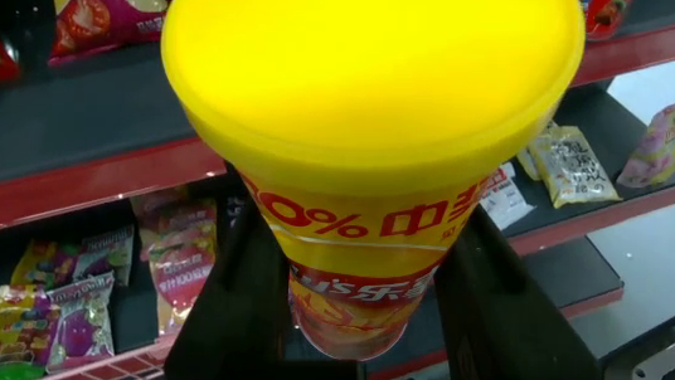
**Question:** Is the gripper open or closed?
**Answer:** The gripper is partly open, with its dark fingers on either side of a container.

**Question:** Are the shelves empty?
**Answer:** No, they hold snack packs.

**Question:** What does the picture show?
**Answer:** A dark gripper is around a yellow-lidded snack container in front of store shelves with colorful snack packs.

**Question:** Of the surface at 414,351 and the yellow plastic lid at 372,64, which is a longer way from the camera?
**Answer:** It's the surface at 414,351.

